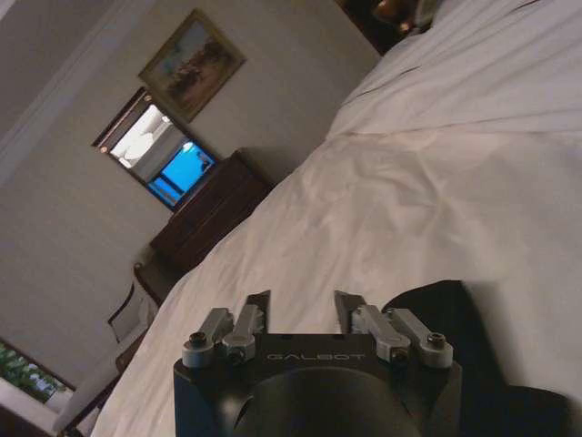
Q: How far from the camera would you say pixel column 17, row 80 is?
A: approx. 8.9 ft
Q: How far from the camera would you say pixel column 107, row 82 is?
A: approx. 10.5 ft
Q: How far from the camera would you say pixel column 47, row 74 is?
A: approx. 9.7 ft
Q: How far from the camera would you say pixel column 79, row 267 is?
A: approx. 11.7 ft
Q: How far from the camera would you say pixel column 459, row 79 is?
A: approx. 1.8 ft
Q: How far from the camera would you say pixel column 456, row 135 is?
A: approx. 1.9 ft
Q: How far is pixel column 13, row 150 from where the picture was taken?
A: approx. 10.5 ft
